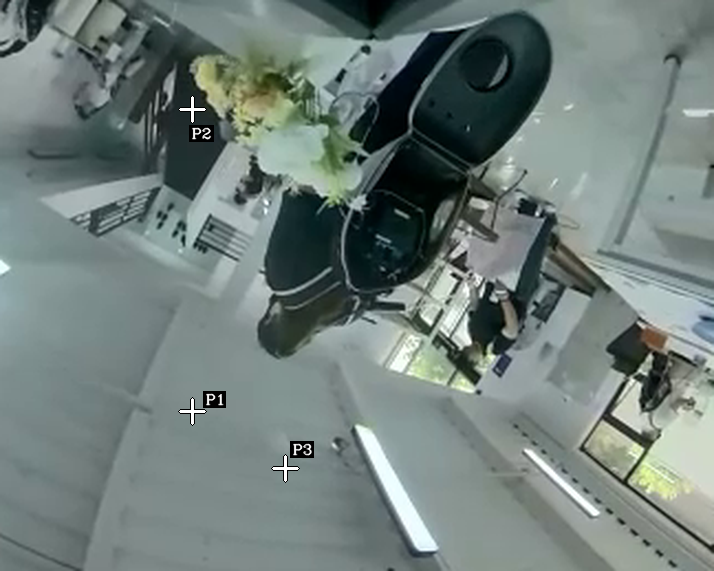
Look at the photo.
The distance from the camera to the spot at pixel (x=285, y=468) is 2.50 meters.
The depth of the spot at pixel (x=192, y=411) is 2.49 meters.
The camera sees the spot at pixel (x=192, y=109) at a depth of 4.62 meters.
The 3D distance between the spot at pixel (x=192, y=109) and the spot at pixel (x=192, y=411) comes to 4.56 meters.
